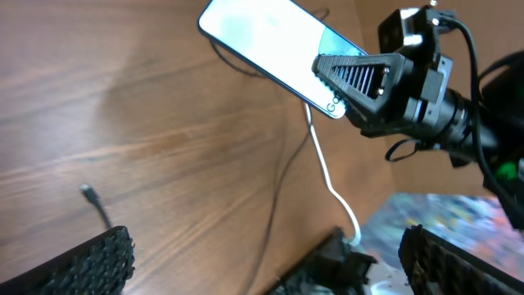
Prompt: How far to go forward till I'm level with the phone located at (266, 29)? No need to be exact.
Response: 20 cm.

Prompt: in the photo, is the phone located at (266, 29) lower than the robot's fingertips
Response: No.

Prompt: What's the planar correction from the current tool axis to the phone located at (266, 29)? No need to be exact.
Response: 0 cm right / 6 cm up.

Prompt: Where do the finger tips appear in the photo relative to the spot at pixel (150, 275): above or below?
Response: Above.

